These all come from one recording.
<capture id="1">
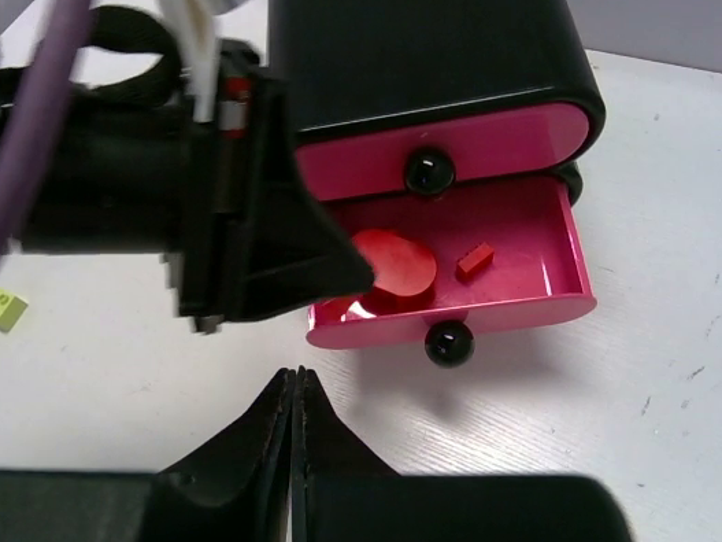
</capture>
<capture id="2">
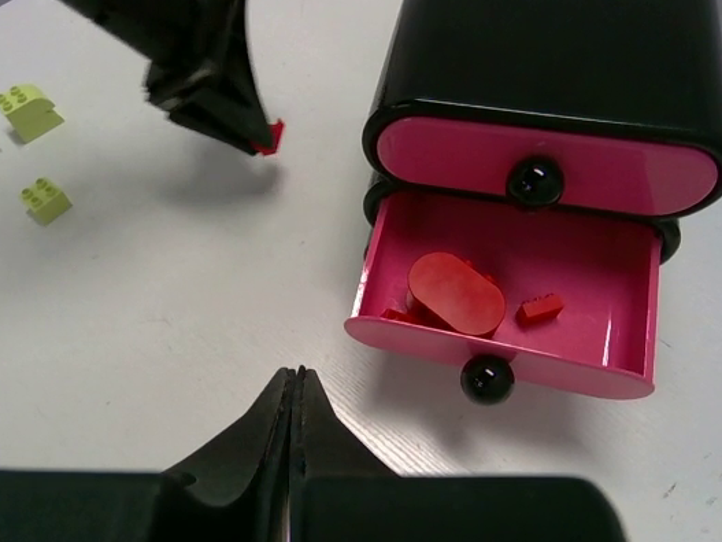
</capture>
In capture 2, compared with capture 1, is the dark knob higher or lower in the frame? higher
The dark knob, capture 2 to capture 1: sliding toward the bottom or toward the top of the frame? toward the bottom
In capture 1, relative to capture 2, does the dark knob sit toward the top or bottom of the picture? bottom
